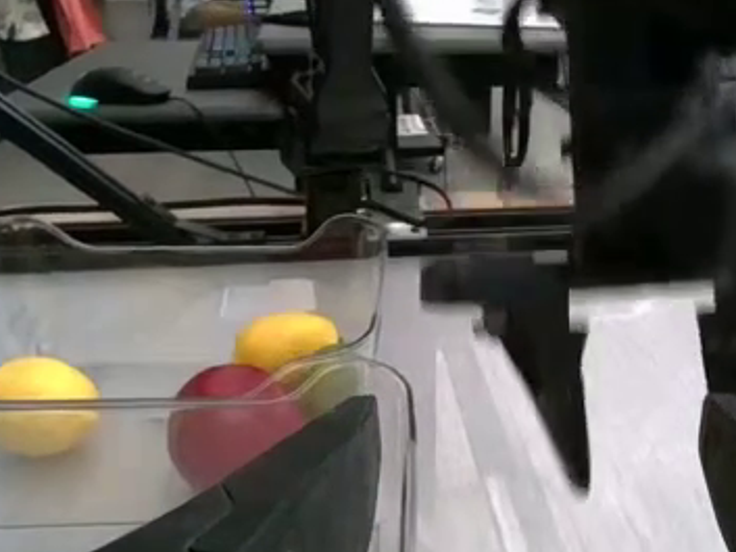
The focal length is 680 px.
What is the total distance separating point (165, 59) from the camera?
1.307 metres

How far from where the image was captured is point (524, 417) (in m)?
0.439

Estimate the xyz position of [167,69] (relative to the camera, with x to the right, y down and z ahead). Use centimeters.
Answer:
(-33.4, -35.0, 123.7)

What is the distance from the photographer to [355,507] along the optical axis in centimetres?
9.2

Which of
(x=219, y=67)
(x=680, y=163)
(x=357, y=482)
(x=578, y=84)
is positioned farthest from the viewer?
(x=219, y=67)

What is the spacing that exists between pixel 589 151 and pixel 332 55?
333 millimetres

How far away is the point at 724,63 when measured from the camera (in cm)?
23.1

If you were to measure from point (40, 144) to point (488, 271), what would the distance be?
534 mm

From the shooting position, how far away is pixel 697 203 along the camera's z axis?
0.220 metres

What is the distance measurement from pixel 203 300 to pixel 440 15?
2.736 feet

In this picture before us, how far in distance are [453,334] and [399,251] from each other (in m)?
0.175

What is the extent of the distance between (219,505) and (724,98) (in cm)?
23.9

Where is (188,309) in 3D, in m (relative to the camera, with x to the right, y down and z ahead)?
(-0.142, 0.028, 0.574)

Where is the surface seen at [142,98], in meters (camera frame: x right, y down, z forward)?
(-0.328, -0.261, 1.080)

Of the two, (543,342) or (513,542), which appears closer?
(543,342)

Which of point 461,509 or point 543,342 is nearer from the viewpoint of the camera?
point 543,342

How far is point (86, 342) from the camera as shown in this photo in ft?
1.781

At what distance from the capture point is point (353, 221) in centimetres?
57.9

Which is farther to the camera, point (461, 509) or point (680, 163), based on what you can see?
point (461, 509)

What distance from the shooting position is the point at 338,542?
0.280ft

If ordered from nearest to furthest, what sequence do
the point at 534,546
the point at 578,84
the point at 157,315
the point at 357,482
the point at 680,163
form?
the point at 357,482, the point at 680,163, the point at 578,84, the point at 534,546, the point at 157,315

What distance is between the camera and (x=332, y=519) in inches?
3.26

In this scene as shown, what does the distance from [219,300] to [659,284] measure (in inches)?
16.01
